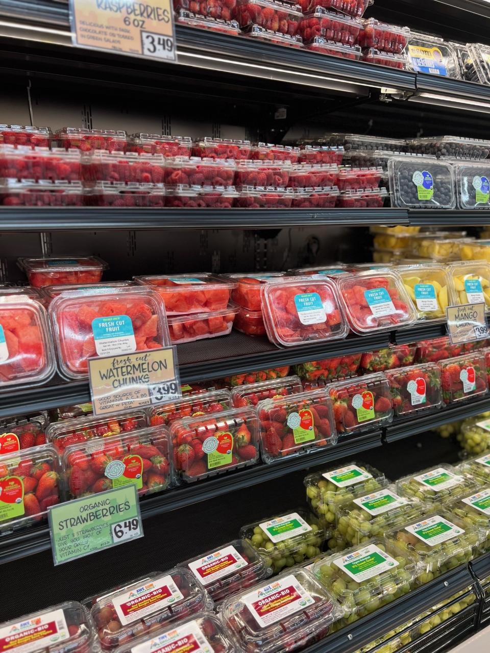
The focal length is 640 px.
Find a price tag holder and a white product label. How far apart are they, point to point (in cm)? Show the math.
Price tag holder: pixel (94, 523), depth ≈ 91.7 cm
White product label: pixel (277, 601), depth ≈ 98.5 cm
Difference across the image ≈ 30.2 cm
Depth difference = 98.5 - 91.7 = 6.8 cm
Total distance = √(difference across the image² + depth difference²) = √(30.2² + 6.8²) = 31.0 cm
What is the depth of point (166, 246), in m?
1.33
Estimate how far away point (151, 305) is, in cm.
98.9
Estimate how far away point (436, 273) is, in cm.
134.3
